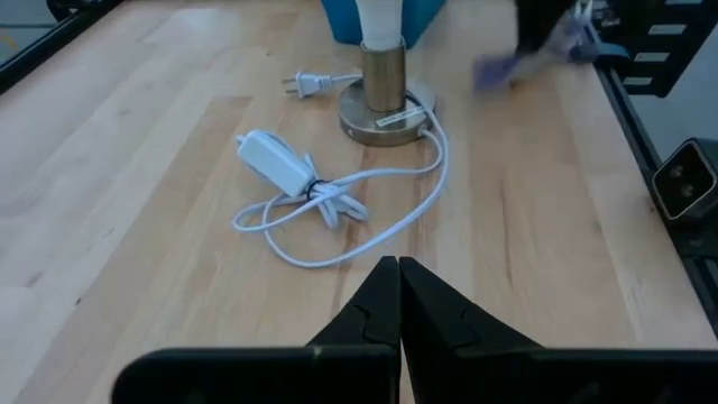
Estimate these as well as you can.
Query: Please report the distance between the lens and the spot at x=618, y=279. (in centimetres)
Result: I'd say 24.0 centimetres.
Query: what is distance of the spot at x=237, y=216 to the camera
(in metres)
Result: About 0.295 metres.
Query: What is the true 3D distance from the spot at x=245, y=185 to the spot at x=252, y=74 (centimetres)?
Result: Estimated: 19.0 centimetres.
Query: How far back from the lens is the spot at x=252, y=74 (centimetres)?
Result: 44.6 centimetres or so.
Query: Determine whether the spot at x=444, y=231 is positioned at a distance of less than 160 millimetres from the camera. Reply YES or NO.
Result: NO
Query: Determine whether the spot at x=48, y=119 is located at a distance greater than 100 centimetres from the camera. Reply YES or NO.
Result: NO
